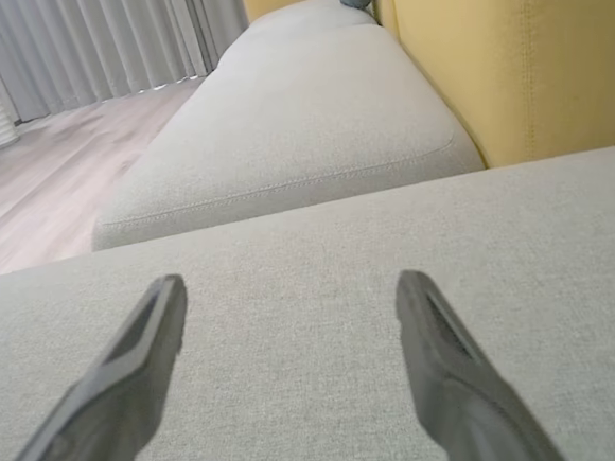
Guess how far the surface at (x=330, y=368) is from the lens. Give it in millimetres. Roughly 293 mm.
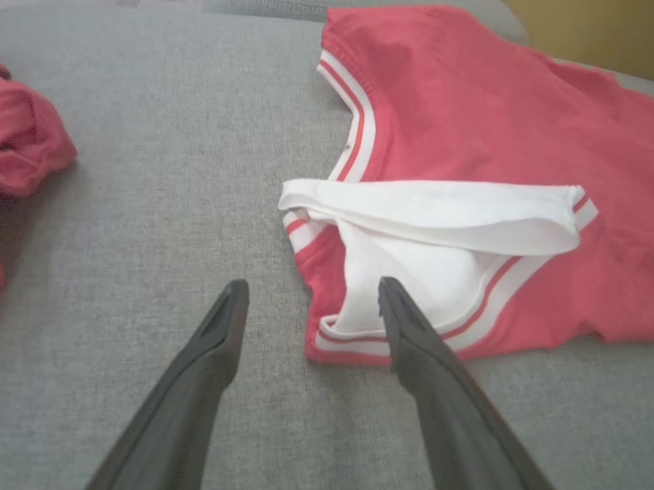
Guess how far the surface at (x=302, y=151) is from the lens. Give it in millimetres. Roughly 196 mm.
